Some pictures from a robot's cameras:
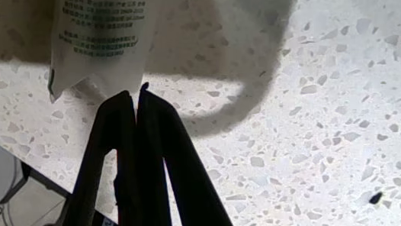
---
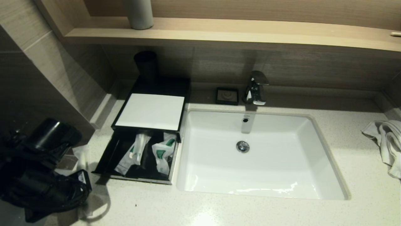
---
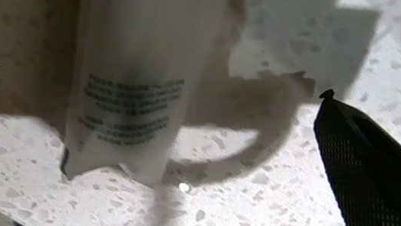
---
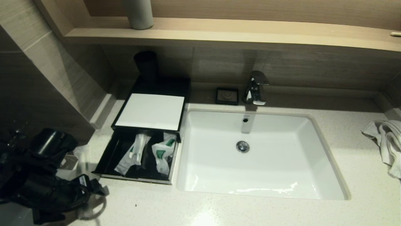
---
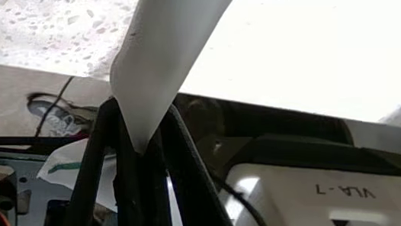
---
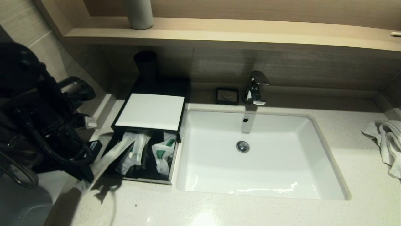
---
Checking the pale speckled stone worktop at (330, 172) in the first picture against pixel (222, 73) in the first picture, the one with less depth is pixel (222, 73) in the first picture.
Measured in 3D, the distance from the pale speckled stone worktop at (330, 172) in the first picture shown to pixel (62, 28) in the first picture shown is 4.7 in.
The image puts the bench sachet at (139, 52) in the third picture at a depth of 4.5 in.
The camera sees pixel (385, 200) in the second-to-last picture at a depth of 19.3 in.
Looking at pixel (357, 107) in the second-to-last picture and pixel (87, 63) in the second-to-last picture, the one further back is pixel (357, 107) in the second-to-last picture.
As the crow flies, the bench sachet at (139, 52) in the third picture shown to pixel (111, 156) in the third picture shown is 1.1 in.
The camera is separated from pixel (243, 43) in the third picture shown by 5.3 in.
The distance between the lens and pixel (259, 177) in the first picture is 8.2 in.
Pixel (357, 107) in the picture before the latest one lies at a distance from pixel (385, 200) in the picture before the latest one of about 7.5 in.
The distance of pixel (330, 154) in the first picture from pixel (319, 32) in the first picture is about 2.0 in.
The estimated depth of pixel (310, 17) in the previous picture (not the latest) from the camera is 10.2 in.
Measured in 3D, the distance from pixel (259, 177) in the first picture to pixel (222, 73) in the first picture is 2.0 in.
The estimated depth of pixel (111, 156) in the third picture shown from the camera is 5.0 in.
